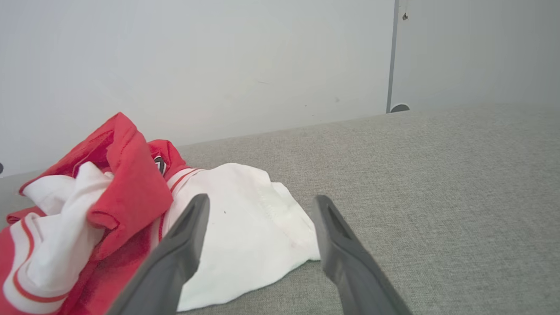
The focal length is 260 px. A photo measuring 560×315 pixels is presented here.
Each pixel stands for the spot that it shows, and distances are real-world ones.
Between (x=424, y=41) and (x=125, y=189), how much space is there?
562 mm

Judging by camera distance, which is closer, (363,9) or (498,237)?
(498,237)

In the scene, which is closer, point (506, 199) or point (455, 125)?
point (506, 199)

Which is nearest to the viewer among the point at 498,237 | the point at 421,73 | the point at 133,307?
the point at 133,307

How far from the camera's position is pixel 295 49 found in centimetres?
46.1

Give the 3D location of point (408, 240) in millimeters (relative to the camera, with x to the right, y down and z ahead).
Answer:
(84, 54, 180)

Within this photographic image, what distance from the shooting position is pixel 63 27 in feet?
1.33

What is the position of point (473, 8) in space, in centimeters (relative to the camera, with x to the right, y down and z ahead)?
(34.7, -26.7, 48.6)

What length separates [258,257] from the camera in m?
0.17

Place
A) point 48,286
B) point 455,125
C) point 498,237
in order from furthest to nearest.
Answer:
1. point 455,125
2. point 498,237
3. point 48,286

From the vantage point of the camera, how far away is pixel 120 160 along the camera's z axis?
0.538 ft

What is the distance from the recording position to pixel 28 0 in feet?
1.24

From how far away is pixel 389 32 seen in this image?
1.511 feet

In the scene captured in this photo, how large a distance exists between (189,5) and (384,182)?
40.0cm

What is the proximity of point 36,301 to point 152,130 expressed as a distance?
431mm

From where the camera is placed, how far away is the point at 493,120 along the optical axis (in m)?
0.30

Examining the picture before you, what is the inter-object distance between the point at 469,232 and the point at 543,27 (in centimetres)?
57.9

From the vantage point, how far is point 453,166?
23.6cm

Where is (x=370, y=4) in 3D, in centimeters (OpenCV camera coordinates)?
(14.6, -24.9, 43.6)

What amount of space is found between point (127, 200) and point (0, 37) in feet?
1.71

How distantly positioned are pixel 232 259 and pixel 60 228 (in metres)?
0.10

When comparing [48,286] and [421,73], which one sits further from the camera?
[421,73]

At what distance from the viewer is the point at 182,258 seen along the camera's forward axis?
0.08m
